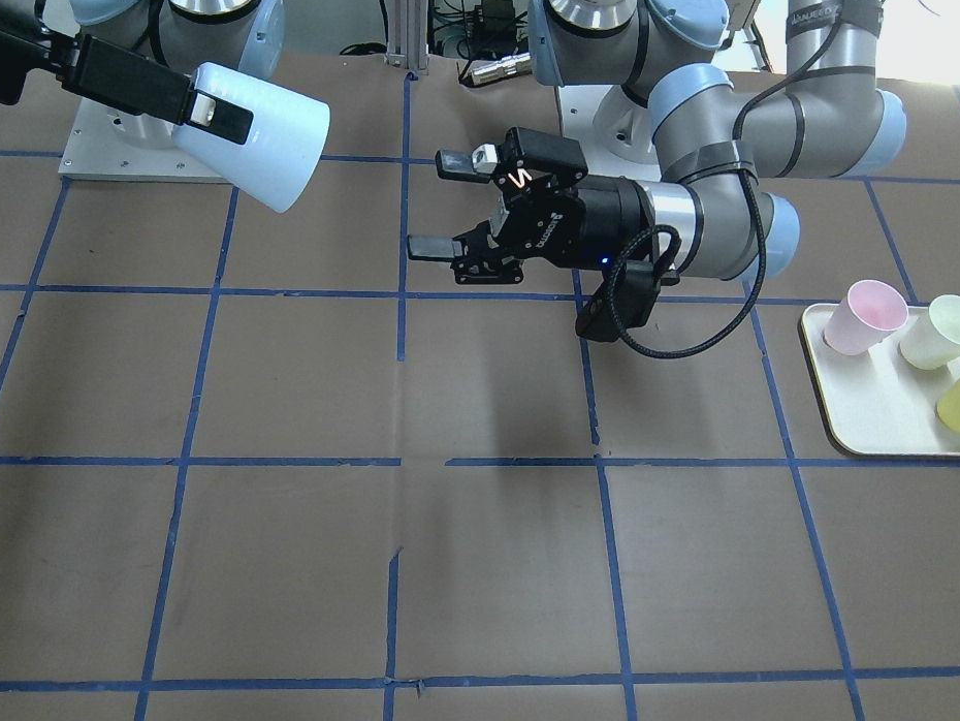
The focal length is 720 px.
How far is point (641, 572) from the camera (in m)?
0.801
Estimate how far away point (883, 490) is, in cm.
86.4
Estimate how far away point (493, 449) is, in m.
0.866
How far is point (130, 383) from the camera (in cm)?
88.6
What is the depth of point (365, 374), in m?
0.908
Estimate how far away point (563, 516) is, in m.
0.829
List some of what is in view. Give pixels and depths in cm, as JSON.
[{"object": "pale blue plastic cup", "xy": [285, 153], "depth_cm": 47.7}, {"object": "pale green plastic cup", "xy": [951, 325], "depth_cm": 93.2}, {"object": "pink plastic cup", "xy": [870, 310], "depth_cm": 93.9}, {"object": "white plastic tray", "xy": [876, 404], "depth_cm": 91.7}]
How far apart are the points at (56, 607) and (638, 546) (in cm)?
63.1
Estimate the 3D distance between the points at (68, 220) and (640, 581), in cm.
89.1
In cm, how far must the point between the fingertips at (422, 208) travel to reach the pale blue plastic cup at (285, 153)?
11.2
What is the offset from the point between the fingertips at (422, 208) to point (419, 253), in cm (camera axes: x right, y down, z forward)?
-0.4, 2.9, 3.4
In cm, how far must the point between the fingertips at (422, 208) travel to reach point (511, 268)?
10.8
